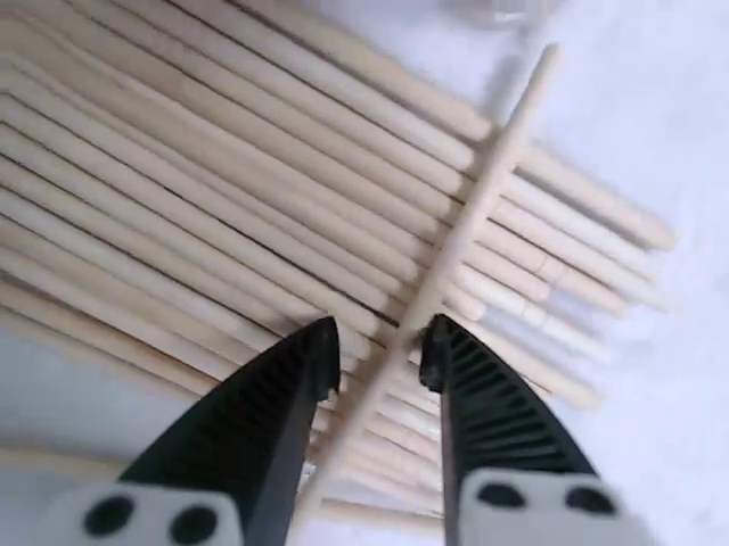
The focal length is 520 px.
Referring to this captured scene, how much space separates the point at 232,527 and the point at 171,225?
0.259 feet

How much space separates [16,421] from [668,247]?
0.182m

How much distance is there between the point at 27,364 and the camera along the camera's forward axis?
141 mm

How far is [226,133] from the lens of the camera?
0.405 ft

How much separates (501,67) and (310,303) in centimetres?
7.3

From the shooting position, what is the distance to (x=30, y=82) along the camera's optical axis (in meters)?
0.120

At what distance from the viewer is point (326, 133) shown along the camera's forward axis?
0.406ft

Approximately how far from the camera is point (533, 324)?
0.134m

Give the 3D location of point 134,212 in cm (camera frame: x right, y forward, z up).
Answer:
(-5.5, 12.9, 1.3)

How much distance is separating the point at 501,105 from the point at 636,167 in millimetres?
37

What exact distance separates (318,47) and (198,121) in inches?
1.29

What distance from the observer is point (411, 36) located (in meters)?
0.119

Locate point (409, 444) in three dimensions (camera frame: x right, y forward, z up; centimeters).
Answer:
(1.4, 14.4, -5.0)

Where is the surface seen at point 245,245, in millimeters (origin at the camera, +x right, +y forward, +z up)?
(-28, 130, 5)

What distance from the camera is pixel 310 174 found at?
0.412 feet

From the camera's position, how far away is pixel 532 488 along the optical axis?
0.078 metres

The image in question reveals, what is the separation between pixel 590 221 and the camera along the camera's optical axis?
0.426 ft

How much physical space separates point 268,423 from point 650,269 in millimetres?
104
